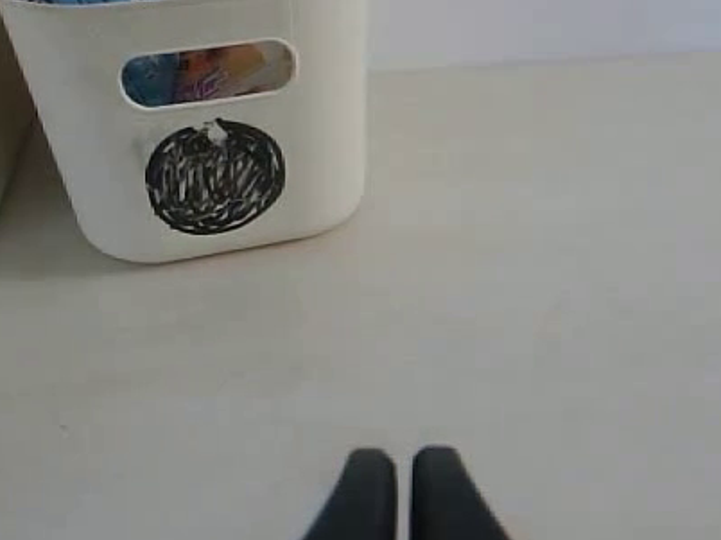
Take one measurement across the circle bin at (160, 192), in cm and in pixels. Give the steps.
True span ≈ 15.7 cm
Edges: (24, 70), (364, 70)
Span in the image = 364 - 24 = 340 px
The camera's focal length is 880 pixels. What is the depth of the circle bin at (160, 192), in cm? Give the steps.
Depth = focal length × true span / span in the image = 880 × 15.7 / 340 = 40.6 cm
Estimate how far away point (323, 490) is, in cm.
34.5
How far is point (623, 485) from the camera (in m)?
0.345
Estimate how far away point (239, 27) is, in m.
0.393
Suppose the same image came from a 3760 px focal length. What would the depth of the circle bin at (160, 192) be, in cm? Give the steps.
Depth = focal length × true span / span in the image = 3760 × 15.7 / 340 = 173.6 cm
